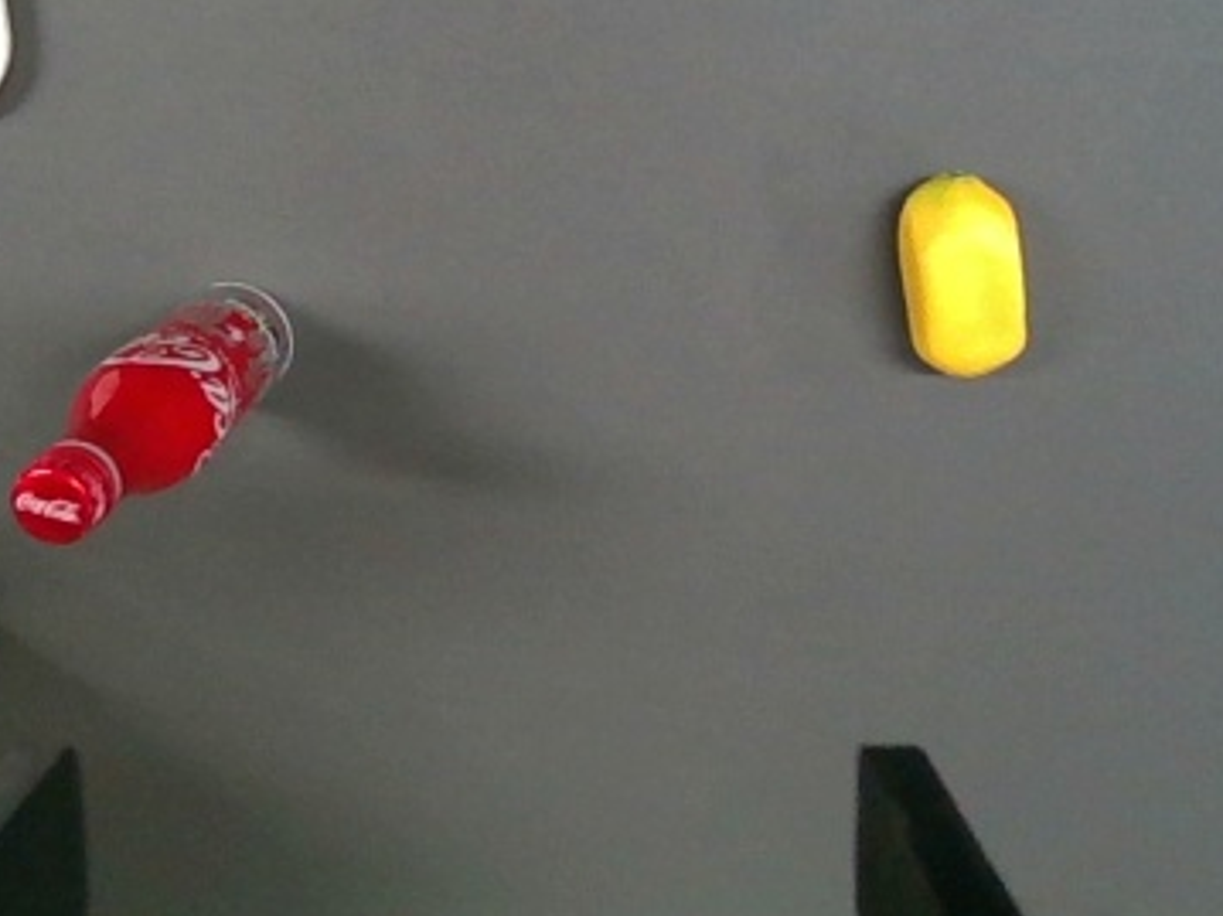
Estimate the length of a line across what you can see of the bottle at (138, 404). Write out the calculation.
Real size ≈ 4.9 cm
Endpoints: (97, 370), (204, 461)
Size in pixels = √((204 − 97)² + (461 − 370)²) = 140 px
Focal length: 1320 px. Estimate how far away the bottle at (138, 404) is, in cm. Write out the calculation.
Distance from the camera = focal length × real size ÷ size in pixels = 1320 × 4.9 ÷ 140 = 46.2 cm
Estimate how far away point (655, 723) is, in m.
0.62
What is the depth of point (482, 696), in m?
0.62
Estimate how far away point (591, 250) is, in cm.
55.8
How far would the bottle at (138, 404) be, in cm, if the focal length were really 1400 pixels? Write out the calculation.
Distance from the camera = focal length × real size ÷ size in pixels = 1400 × 4.9 ÷ 140 = 49.0 cm
